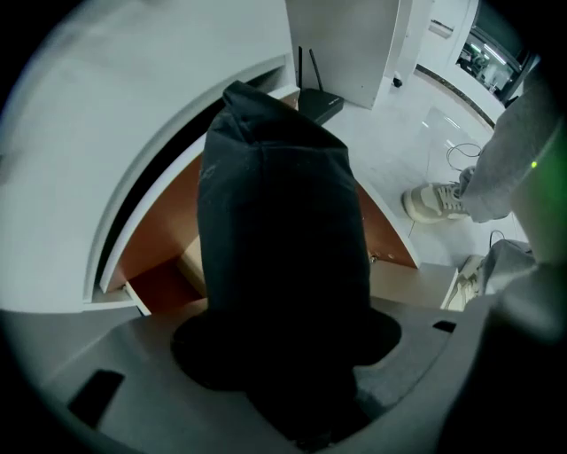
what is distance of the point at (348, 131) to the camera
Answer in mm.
about 375 millimeters
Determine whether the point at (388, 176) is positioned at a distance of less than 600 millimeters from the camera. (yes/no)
yes
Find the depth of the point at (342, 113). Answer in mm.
about 394 millimeters
